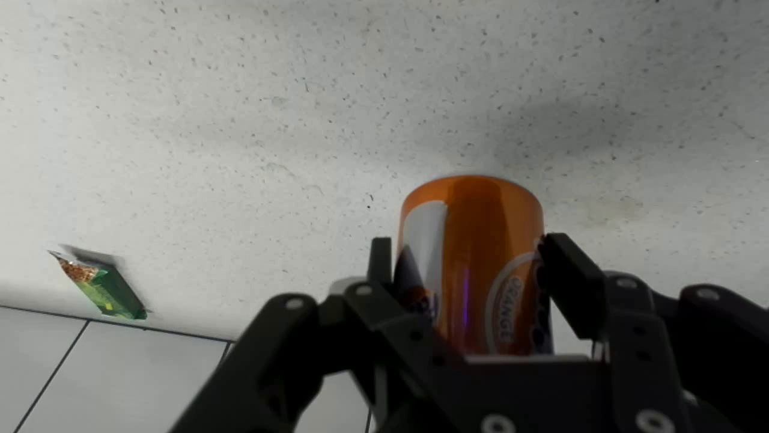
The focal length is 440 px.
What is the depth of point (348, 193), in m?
0.324
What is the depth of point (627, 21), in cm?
20.2
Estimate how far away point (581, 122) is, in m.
0.246
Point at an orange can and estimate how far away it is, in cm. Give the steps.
Pixel: (480, 259)
Edges: (418, 270), (538, 262)
Size in pixels = √((538 - 418)² + (270 - 262)²) = 120 px
Real size ≈ 4.0 cm
Depth = focal length · real size / size in pixels = 440 · 4.0 / 120 = 14.7 cm
